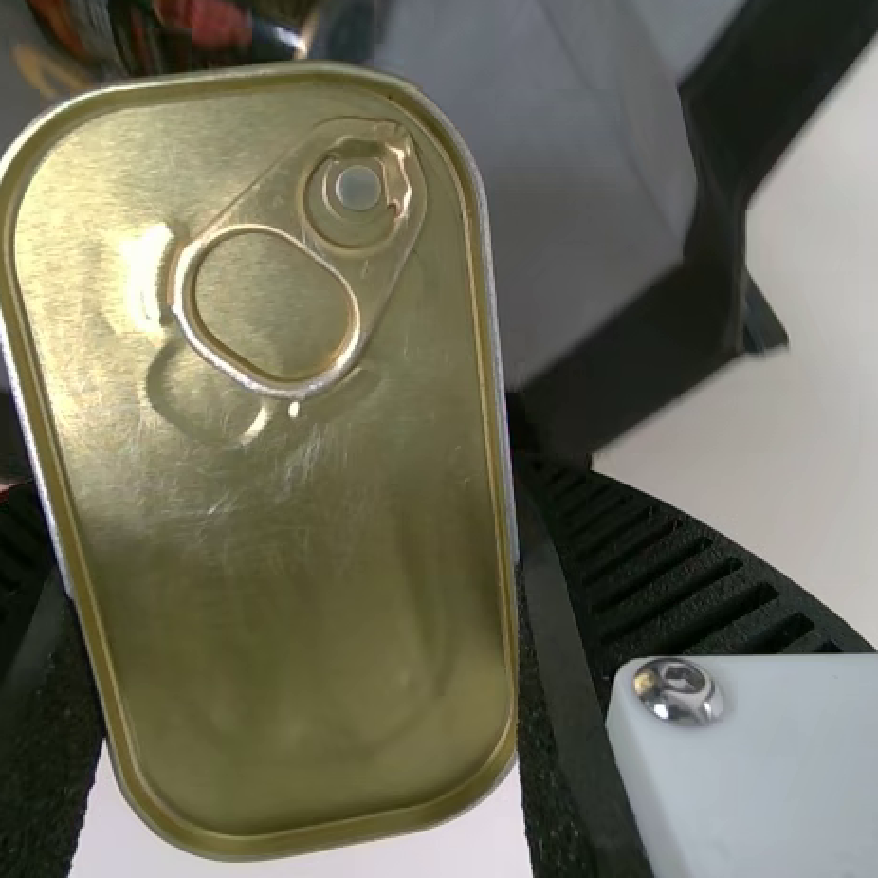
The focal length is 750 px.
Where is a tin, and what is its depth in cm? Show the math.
Position in the image: (317, 651)
Edge pixels: (44, 499), (503, 415)
Size in the image = sqrt((503 - 44)^2 + (499 - 415)^2) = 467 px
Actual size: about 5.4 cm
Depth = focal length * actual size / size in the image = 750 * 5.4 / 467 = 8.7 cm
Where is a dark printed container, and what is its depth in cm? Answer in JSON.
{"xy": [205, 6], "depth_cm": 24.3}
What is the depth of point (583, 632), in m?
0.08
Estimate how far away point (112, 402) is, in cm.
8.4
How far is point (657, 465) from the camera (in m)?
0.26
